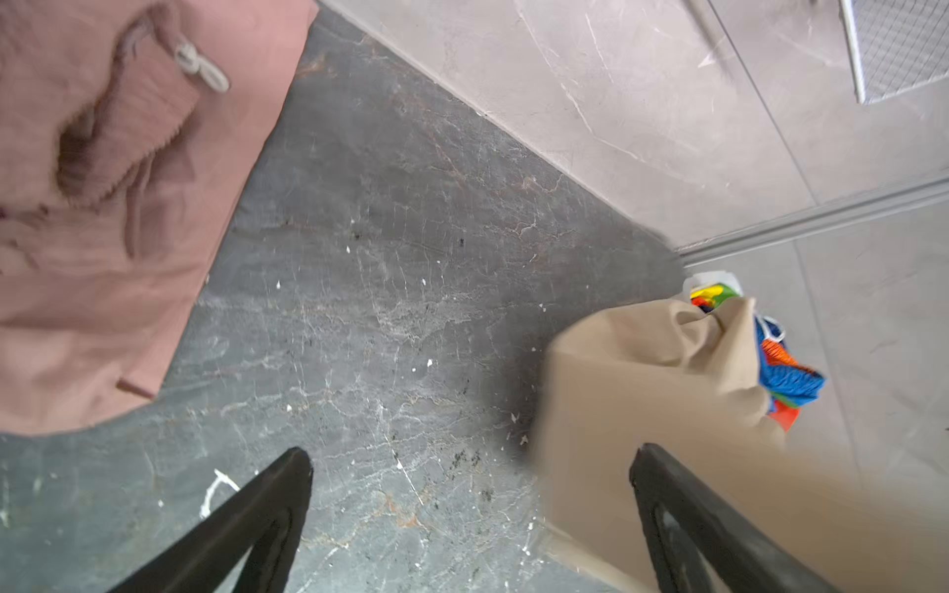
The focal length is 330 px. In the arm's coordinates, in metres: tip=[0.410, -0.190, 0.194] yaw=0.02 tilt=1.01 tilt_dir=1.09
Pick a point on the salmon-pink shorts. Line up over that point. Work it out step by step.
Salmon-pink shorts: pixel (102, 231)
Spot straight below the gripper: (310, 444)
Error right in the picture ≈ -0.121 m
Error up in the picture ≈ 0.096 m
Picture right, in the arm's axes = (cos(yaw), sin(yaw)) = (cos(0.02), sin(0.02)) = (1.000, 0.020)
Picture up, in the arm's axes = (-sin(yaw), cos(yaw)) = (-0.020, 1.000)
Move = error right × picture right + error up × picture up = -0.121 × (1.000, 0.020) + 0.096 × (-0.020, 1.000) = (-0.123, 0.094) m
Goal = tip + move = (0.410, -0.190) + (-0.123, 0.094) = (0.287, -0.096) m
Distance to move = √((-0.123)² + 0.094²) = 0.155 m
Lined up to begin with (within 0.02 m)? 0.155 ≥ 0.02, so no
